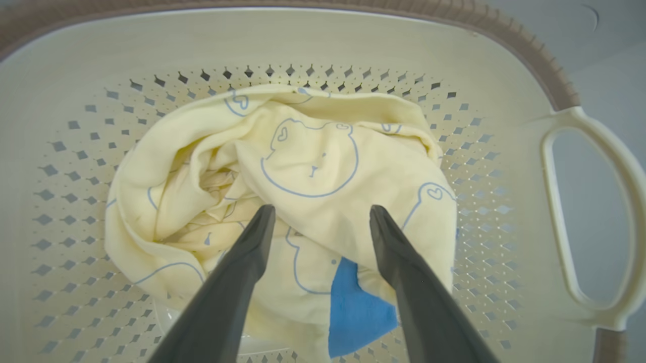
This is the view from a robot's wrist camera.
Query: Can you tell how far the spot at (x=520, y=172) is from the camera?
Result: 141 mm.
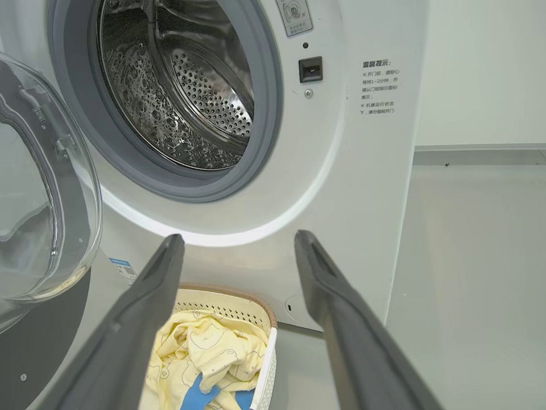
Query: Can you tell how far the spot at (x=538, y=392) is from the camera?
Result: 420 mm.
